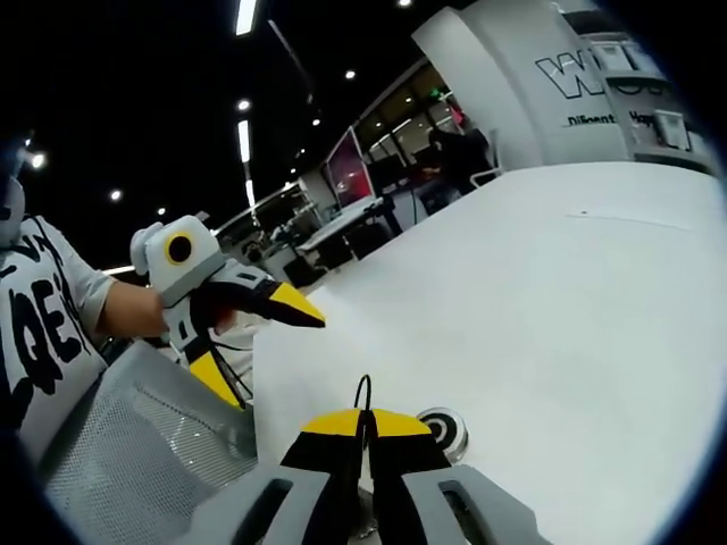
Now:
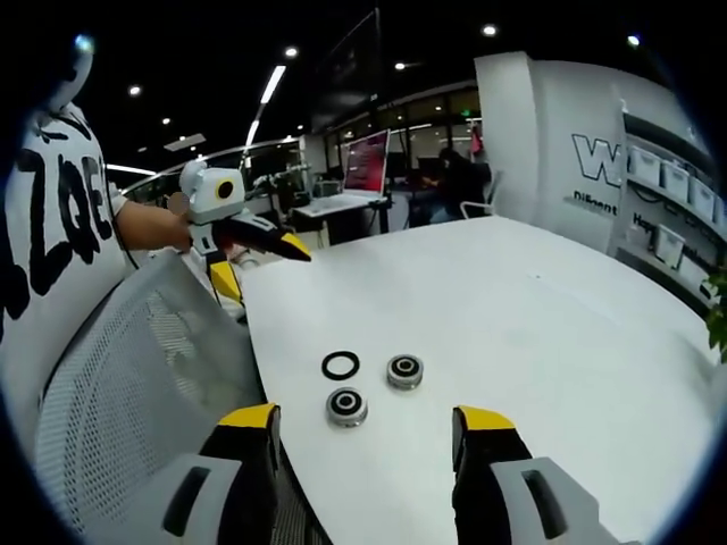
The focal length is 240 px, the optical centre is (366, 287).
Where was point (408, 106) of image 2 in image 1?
[380, 109]
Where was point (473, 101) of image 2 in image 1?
[434, 78]
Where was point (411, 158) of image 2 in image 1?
[407, 156]
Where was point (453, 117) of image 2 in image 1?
[425, 101]
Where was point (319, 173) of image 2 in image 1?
[330, 206]
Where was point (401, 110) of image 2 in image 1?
[376, 117]
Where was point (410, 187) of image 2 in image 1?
[416, 184]
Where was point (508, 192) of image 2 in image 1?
[509, 146]
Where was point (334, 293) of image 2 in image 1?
[340, 329]
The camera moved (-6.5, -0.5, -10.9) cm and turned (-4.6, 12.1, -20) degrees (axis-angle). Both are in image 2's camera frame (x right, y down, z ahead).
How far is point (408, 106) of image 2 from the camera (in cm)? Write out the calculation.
Match in image 1: (380, 109)
Lens distortion: too large to triangulate
Depth ≈ 317.0 cm
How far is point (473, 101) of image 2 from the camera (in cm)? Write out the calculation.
Match in image 1: (434, 78)
Lens distortion: too large to triangulate
Depth ≈ 231.3 cm
